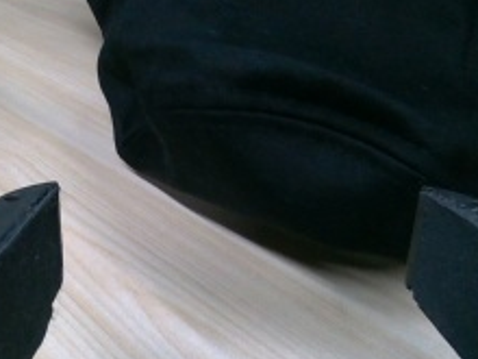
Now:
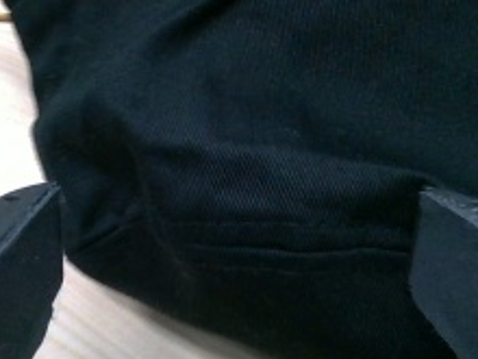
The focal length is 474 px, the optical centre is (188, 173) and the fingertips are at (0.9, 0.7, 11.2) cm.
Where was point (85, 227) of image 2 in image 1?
[124, 129]
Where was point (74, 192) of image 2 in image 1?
[116, 103]
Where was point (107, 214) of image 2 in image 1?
[136, 119]
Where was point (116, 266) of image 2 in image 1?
[144, 156]
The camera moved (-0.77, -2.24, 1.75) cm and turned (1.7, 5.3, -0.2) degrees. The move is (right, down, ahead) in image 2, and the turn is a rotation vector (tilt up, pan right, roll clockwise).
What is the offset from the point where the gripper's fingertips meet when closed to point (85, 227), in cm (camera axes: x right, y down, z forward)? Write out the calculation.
Same point in image 1: (124, 129)
Lens distortion: small
Without the rotation = (124, 129) rotated by (-1.7, -5.3, 0.2) degrees = (79, 142)
Parallax in y = 142 - 227 = -85 px
Pixels from centre = 142 - 173 = -31 px
Depth = (focal length * move down - pixels from centre * move ahead) / parallax = (474 * (-2.24) - (-31) * 1.75) / (-85) = (-1061.76 - (-54.25)) / (-85) = -1007.51 / (-85) = 11.9 cm
Right of the camera = (x - centre x) * depth / focal length = (85 - 188) * 11.9 / 474 = -2.6 cm
Down from the camera = (y - centre y) * depth / focal length = (227 - 173) * 11.9 / 474 = 1.4 cm
From the fingertips = (right, down, depth) - fingertips = (-2.6, 1.4, 11.9) - (0.9, 0.7, 11.2) = (-3.5, 0.7, 0.7) cm
Between the fingers? maybe
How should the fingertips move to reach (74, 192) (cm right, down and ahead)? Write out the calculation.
Same point in image 1: (116, 103)
Lens distortion: small
Without the rotation = (116, 103) rotated by (-1.7, -5.3, 0.2) degrees = (71, 116)
Parallax in y = 116 - 192 = -76 px
Pixels from centre = 116 - 173 = -57 px
Depth = (focal length * move down - pixels from centre * move ahead) / parallax = (474 * (-2.24) - (-57) * 1.75) / (-76) = (-1061.76 - (-99.75)) / (-76) = -962.01 / (-76) = 12.7 cm
Right of the camera = (x - centre x) * depth / focal length = (74 - 188) * 12.7 / 474 = -3.1 cm
Down from the camera = (y - centre y) * depth / focal length = (192 - 173) * 12.7 / 474 = 0.5 cm
From the fingertips = (right, down, depth) - fingertips = (-3.1, 0.5, 12.7) - (0.9, 0.7, 11.2) = (-4.0, -0.2, 1.5) cm
Between the fingers? maybe
